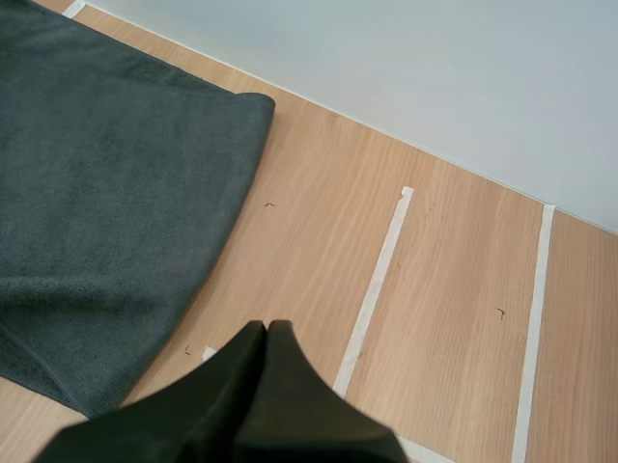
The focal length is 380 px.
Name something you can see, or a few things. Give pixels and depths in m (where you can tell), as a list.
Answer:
- single dark wedge (266, 340)
- towel (98, 213): 0.345 m

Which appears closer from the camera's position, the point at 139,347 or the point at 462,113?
the point at 139,347

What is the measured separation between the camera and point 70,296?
12.26 inches

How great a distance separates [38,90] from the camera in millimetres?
388

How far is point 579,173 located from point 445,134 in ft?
0.459

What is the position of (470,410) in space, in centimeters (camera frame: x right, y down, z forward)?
(14.1, 15.6, 33.0)

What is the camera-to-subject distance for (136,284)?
0.325m

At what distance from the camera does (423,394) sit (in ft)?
1.080

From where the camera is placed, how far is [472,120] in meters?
0.380

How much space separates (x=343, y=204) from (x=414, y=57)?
0.155m

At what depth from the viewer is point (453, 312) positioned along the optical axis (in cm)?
36.6

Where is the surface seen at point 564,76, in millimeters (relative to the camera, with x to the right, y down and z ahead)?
(209, -131, 308)

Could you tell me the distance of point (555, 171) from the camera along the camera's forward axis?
394 millimetres

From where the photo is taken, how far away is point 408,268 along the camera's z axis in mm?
377

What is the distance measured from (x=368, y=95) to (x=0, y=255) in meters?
0.378

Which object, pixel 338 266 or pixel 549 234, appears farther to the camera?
pixel 549 234

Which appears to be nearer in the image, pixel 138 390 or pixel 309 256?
pixel 138 390

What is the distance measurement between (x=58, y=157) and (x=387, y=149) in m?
0.341
